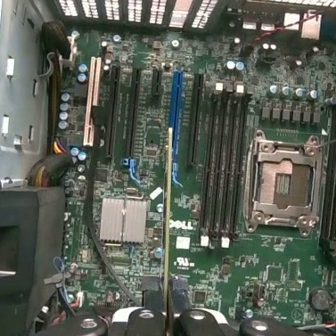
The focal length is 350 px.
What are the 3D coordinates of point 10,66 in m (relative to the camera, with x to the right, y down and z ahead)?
(-0.103, -0.067, 0.221)

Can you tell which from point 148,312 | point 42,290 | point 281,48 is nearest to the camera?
point 148,312

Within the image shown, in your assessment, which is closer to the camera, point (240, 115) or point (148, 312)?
point (148, 312)

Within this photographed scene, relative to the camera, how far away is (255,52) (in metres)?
0.365

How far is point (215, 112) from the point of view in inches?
14.05

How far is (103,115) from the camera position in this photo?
1.128 ft

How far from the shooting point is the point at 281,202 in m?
0.364

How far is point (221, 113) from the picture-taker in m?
0.358

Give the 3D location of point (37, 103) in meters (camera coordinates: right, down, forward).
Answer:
(-0.114, -0.056, 0.296)

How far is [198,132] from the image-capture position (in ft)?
1.150

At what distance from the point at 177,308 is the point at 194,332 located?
23 mm

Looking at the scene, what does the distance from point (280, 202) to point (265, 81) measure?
123 millimetres

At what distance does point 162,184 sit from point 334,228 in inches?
7.05

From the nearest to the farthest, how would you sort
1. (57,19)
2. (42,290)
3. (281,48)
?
1. (42,290)
2. (57,19)
3. (281,48)

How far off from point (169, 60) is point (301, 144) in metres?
0.158

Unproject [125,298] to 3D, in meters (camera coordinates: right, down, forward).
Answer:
(-0.043, 0.133, 0.350)

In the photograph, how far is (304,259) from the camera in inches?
14.58

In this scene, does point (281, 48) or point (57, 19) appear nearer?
point (57, 19)

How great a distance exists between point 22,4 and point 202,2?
0.143m

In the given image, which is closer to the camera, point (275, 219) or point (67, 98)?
point (67, 98)

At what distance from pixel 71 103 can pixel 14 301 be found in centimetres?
19.8

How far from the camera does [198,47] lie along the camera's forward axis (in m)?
0.359

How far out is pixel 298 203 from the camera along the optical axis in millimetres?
366
